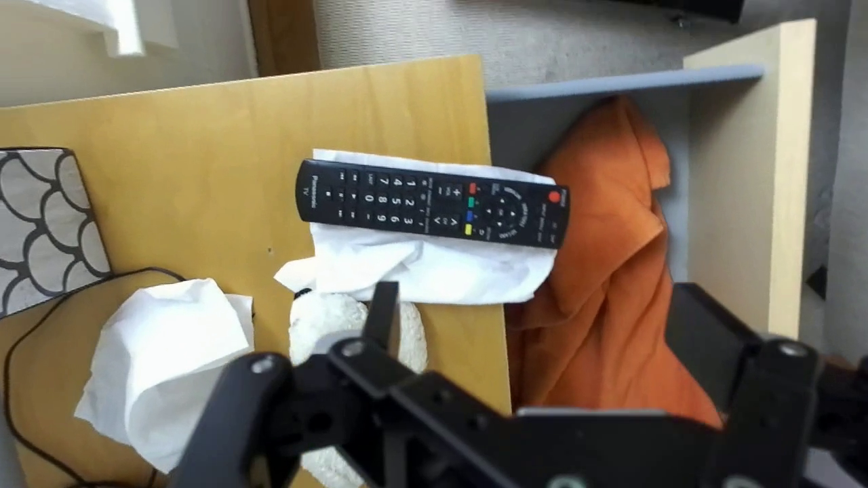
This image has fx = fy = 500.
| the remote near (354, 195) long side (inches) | 8 |
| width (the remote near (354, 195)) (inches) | 2 |
